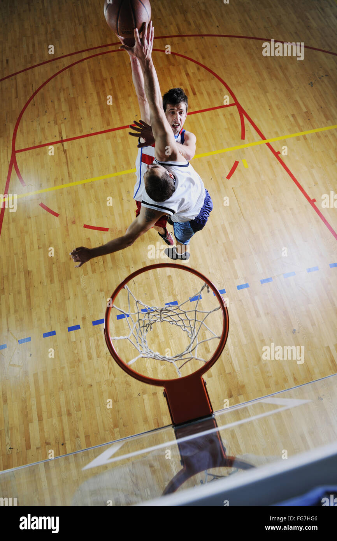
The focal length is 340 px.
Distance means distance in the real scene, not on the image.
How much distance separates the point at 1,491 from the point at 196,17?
6.30 m

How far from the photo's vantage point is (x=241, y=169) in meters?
4.14

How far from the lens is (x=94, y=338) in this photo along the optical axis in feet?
11.1

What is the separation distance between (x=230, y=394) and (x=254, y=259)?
1434 mm

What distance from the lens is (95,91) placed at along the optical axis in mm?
4695

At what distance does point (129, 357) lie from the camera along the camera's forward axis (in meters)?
3.28

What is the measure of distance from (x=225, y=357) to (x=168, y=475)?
1.48 meters

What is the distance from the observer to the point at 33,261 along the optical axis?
3756 mm

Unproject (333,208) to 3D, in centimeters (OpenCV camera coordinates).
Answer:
(191, -71, 396)

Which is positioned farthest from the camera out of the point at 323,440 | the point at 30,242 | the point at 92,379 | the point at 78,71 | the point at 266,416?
the point at 78,71

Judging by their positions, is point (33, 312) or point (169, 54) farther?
point (169, 54)

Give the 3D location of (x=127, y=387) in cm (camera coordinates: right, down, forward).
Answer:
(-38, 110, 321)

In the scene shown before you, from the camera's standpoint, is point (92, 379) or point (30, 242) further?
point (30, 242)

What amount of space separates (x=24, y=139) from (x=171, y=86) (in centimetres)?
206

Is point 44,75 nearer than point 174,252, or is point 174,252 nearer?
point 174,252

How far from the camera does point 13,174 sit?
427 centimetres

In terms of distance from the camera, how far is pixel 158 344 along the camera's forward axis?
333 centimetres

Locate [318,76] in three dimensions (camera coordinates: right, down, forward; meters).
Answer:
(2.07, -2.68, 4.72)

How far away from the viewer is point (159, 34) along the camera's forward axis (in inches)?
200

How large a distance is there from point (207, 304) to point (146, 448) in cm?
154

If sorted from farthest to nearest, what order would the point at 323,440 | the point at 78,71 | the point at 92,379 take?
the point at 78,71, the point at 92,379, the point at 323,440

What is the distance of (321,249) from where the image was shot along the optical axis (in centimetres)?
376

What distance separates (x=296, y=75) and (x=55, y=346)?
15.4ft
